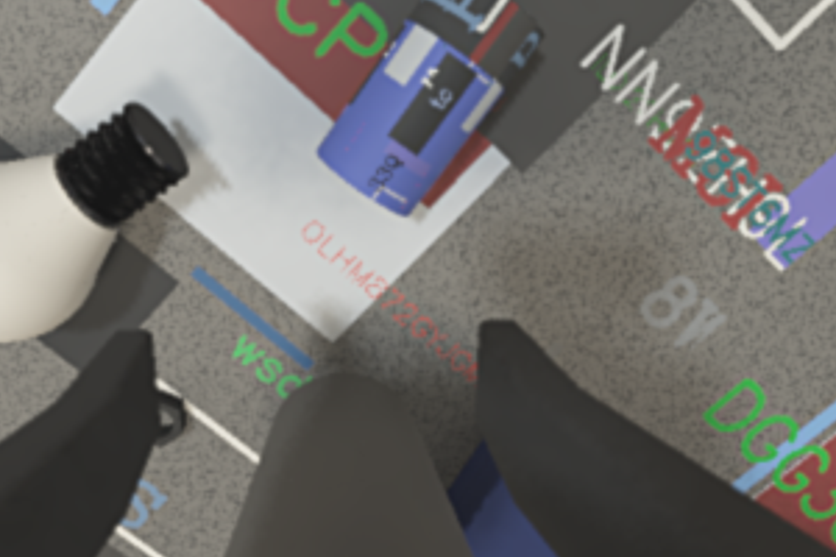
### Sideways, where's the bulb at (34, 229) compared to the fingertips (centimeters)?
7 cm left

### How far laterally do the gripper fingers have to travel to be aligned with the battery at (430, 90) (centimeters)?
3 cm right

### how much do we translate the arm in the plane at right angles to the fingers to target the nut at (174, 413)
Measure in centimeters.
5 cm left, 6 cm down

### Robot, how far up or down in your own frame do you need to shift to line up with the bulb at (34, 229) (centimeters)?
1 cm up

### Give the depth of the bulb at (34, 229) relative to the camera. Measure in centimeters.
18 cm

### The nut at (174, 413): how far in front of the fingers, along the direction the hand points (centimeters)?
10 cm

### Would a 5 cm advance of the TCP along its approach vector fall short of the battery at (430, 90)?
Yes

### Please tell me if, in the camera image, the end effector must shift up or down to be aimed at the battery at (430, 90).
Up

